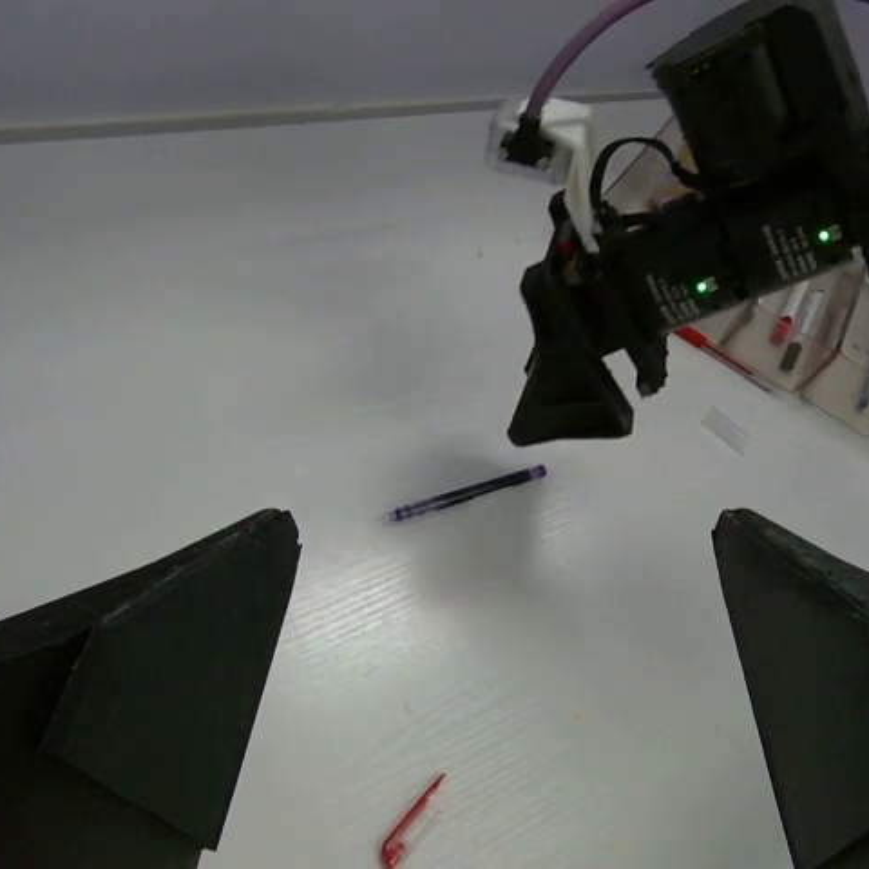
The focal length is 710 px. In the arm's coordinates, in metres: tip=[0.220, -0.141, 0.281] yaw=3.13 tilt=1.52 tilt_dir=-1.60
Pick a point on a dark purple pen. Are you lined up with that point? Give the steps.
Dark purple pen: pixel (460, 496)
Going straight down, the gripper lands at: (376, 777)
Error right in the picture ~ 0.034 m
Error up in the picture ~ 0.172 m
Picture right, in the arm's axes = (cos(yaw), sin(yaw)) = (cos(3.13), sin(3.13)) = (-1.000, 0.012)
Picture up, in the arm's axes = (-sin(yaw), cos(yaw)) = (-0.012, -1.000)
Move = error right * picture right + error up * picture up = 0.034 * (-1.000, 0.012) + 0.172 * (-0.012, -1.000) = (-0.036, -0.172) m
Goal = tip + move = (0.220, -0.141) + (-0.036, -0.172) = (0.184, -0.313) m
Length of the move = sqrt((-0.036)**2 + (-0.172)**2) = 0.176 m
Lined up (within 0.02 m)? 0.176 >= 0.02, so no
